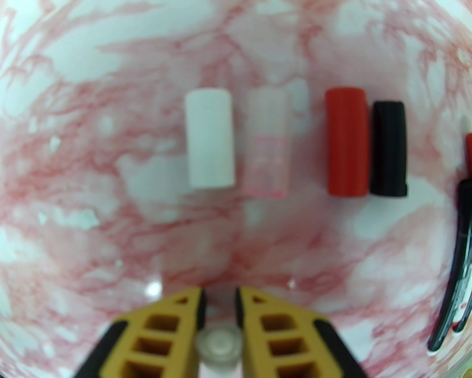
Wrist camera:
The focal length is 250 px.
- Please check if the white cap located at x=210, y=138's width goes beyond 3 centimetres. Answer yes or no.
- no
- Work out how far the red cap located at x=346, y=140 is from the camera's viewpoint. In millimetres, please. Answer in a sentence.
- The depth of the red cap located at x=346, y=140 is 75 millimetres.
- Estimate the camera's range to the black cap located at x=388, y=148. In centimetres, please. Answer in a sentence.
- The distance from the camera to the black cap located at x=388, y=148 is 7.5 centimetres.
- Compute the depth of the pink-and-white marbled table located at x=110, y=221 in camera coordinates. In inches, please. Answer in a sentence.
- From the viewpoint of this photo, the pink-and-white marbled table located at x=110, y=221 is 3.6 inches away.
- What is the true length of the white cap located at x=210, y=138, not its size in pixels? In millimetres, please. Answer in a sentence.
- The physical length of the white cap located at x=210, y=138 comes to roughly 32 millimetres.
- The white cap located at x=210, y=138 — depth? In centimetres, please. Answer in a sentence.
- The distance between the lens and the white cap located at x=210, y=138 is 7.6 centimetres.
